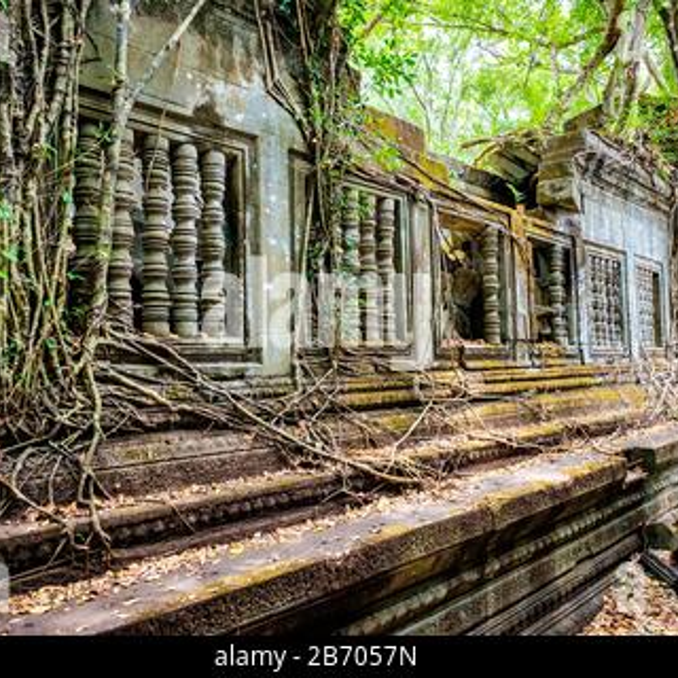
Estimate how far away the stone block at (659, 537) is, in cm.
365.6
